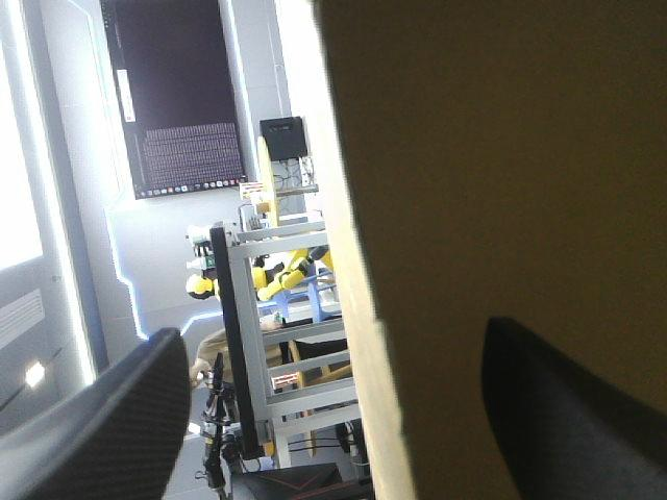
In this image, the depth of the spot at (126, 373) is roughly 9 centimeters.
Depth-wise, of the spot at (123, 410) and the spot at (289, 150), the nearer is the spot at (123, 410).
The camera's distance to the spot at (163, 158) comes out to 455 centimeters.
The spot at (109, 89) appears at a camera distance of 440 centimeters.
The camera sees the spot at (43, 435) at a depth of 7 centimeters.
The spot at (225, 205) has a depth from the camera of 470 centimeters.
